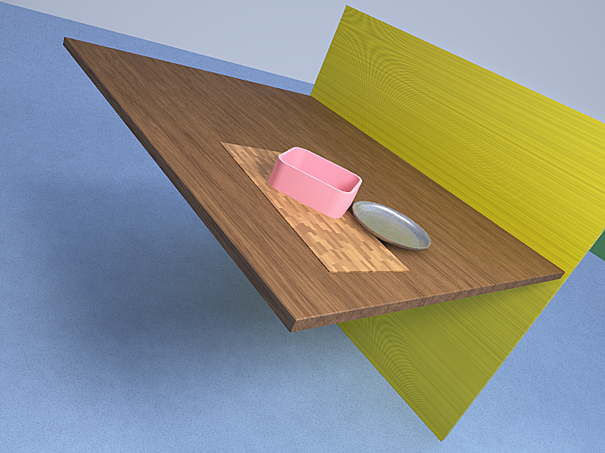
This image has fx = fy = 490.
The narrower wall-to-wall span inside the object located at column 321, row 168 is 15.3 centimetres.
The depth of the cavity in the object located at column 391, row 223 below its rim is 1.5 centimetres.
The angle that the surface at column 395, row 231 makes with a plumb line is 90°.
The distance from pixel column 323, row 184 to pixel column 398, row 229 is 23.2 centimetres.
